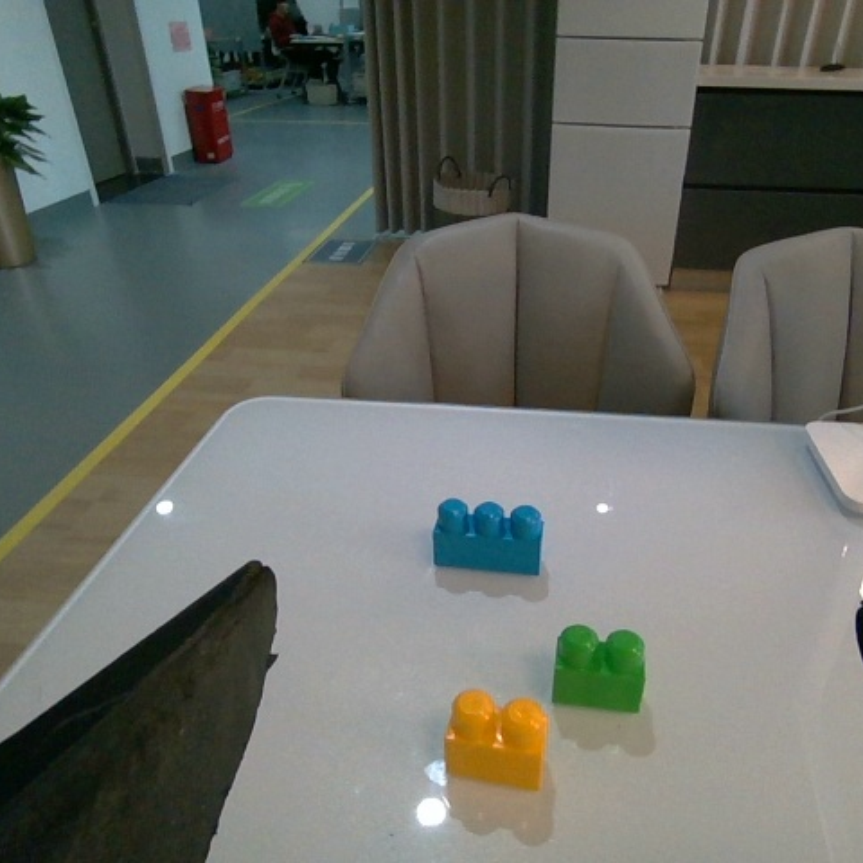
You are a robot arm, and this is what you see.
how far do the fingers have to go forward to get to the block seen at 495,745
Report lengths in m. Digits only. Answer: 0.215
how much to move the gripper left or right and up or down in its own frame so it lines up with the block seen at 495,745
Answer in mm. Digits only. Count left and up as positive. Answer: [11, -318]
